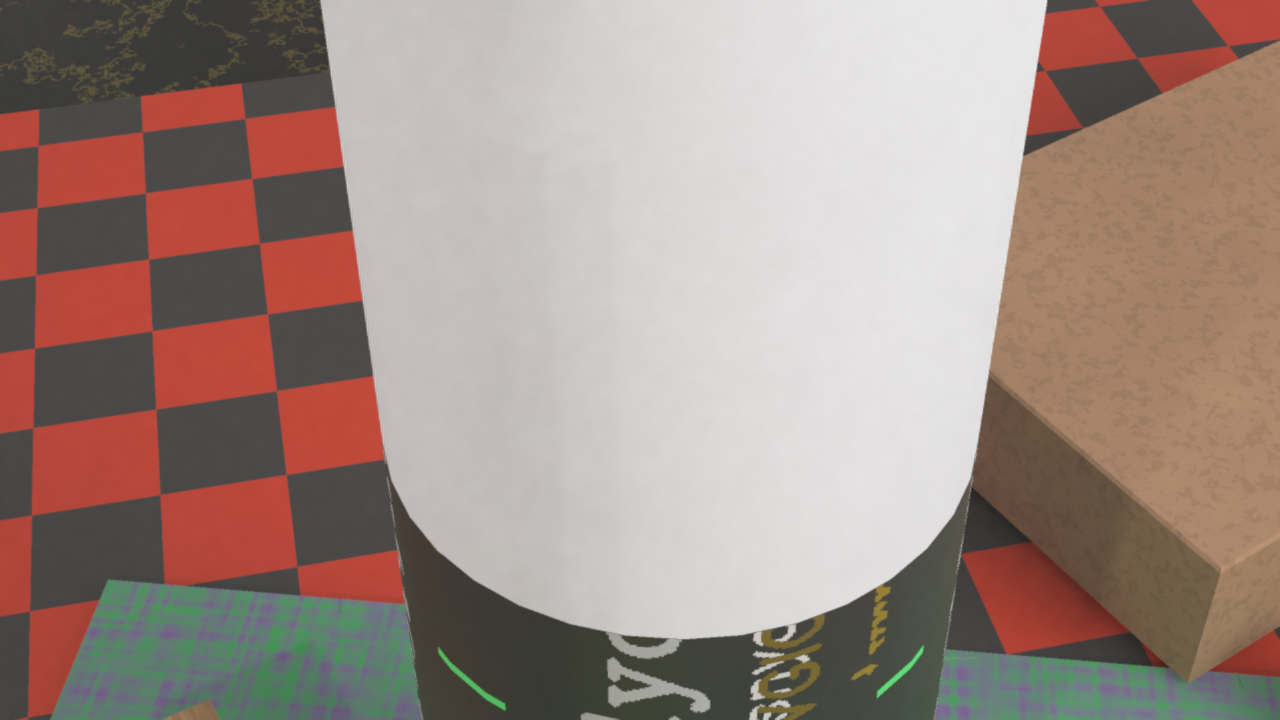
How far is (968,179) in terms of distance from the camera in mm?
220

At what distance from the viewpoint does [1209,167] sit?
1.696 ft

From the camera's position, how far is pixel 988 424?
1.533ft

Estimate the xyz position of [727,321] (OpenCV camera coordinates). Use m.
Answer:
(0.010, -0.004, 0.216)

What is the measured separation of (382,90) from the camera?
0.701 ft

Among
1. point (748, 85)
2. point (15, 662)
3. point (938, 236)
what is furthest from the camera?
point (15, 662)

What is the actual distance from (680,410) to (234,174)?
1.281 feet

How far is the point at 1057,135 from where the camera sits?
60.0cm

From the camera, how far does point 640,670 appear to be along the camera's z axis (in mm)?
259

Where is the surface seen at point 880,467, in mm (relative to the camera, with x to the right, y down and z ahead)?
(30, 14, 243)

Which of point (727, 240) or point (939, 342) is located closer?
point (727, 240)

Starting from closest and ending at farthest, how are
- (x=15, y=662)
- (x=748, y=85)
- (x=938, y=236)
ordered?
1. (x=748, y=85)
2. (x=938, y=236)
3. (x=15, y=662)

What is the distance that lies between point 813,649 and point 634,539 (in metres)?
0.04

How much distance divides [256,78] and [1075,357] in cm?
142.4

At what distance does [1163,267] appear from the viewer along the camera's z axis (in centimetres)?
48.7

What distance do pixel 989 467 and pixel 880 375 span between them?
252 mm

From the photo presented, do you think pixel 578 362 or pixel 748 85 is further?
pixel 578 362

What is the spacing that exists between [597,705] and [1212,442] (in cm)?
22.4

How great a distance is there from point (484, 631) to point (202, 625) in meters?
0.21

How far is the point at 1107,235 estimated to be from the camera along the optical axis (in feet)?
1.63

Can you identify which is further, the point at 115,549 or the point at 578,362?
the point at 115,549

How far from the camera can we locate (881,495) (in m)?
0.25

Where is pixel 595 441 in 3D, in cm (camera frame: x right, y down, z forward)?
(-0.5, 1.0, 23.1)
